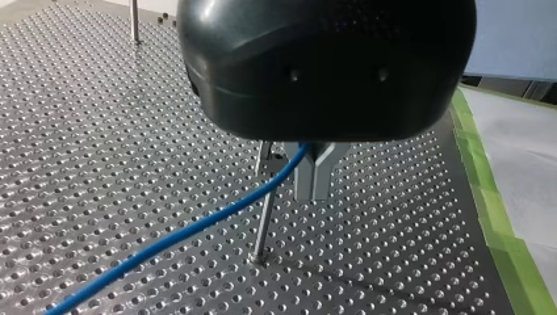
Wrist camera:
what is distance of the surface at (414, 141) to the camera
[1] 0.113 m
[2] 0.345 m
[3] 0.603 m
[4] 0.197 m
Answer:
[3]
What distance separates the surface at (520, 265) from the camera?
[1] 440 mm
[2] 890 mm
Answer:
[1]
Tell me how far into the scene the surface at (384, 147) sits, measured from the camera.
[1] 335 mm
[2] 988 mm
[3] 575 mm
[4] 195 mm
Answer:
[3]
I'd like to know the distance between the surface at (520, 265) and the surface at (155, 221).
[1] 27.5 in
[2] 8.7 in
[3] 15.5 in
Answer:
[3]
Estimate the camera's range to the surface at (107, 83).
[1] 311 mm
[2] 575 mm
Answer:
[2]
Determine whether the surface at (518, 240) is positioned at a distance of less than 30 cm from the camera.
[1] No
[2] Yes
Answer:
[1]
